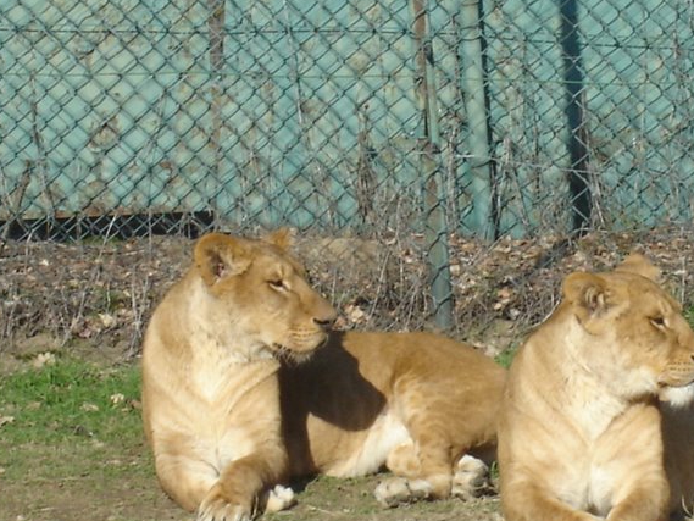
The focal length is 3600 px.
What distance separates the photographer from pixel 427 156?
1563cm

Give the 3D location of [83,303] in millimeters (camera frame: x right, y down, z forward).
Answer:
(-1132, 184, 15510)

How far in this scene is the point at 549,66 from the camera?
17051 millimetres

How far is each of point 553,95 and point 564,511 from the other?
23.7 feet

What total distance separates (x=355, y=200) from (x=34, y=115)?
4.88ft

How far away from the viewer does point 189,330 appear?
11.6 metres

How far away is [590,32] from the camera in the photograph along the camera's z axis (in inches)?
677

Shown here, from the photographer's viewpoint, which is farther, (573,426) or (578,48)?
(578,48)

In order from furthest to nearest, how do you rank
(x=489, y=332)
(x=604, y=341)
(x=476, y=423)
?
(x=489, y=332) > (x=476, y=423) > (x=604, y=341)

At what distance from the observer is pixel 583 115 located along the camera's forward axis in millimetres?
16963

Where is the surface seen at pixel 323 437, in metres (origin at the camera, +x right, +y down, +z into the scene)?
(-0.08, 0.60, 12.18)

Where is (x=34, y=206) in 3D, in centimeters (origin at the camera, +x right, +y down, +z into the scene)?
(-144, -25, 1670)

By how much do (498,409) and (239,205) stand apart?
4816 mm

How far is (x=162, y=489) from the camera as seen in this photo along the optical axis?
11.6 meters

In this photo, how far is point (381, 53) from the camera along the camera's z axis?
55.0 feet

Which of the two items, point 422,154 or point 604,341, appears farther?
point 422,154

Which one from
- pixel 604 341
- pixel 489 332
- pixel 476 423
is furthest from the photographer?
pixel 489 332

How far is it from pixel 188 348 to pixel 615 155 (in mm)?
5706

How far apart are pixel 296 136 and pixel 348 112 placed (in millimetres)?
361

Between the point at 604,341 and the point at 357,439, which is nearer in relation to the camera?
the point at 604,341

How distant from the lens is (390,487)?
37.2 ft

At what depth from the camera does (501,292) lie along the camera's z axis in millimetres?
15902

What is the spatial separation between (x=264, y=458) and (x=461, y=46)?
4851mm
